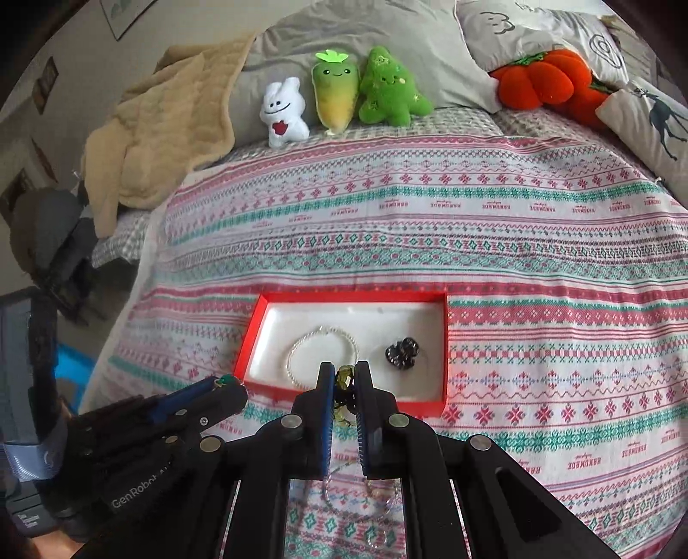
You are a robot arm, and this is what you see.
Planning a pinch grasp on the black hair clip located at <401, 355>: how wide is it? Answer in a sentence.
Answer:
The black hair clip located at <401, 355> has a width of 1.0 inches.
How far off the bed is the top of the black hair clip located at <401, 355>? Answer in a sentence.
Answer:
Measured up from the bed, the highest point of the black hair clip located at <401, 355> is at 1.6 inches.
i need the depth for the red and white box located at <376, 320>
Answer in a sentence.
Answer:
From the lens, the red and white box located at <376, 320> is about 9.0 inches away.
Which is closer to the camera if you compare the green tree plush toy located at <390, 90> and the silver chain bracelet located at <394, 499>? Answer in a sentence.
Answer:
When the green tree plush toy located at <390, 90> and the silver chain bracelet located at <394, 499> are compared by distance to the camera, the closer is the silver chain bracelet.
